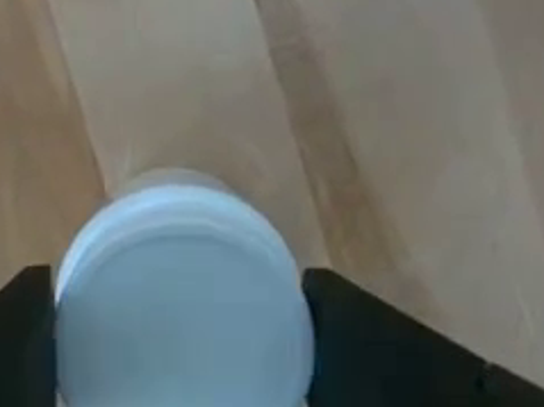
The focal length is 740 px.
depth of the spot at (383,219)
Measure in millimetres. The range from the camera to the spot at (383,219) is 176 millimetres.
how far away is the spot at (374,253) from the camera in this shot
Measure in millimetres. The camera is separated from the spot at (374,253) by 176 millimetres.
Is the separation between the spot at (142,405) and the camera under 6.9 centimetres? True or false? false
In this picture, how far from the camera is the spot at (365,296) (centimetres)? The distance from the camera to the spot at (365,296) is 9.9 centimetres.
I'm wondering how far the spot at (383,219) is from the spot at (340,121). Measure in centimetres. distance from the spot at (340,121) to the spot at (383,219) is roughly 2.4 centimetres
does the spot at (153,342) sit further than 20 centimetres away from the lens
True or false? false
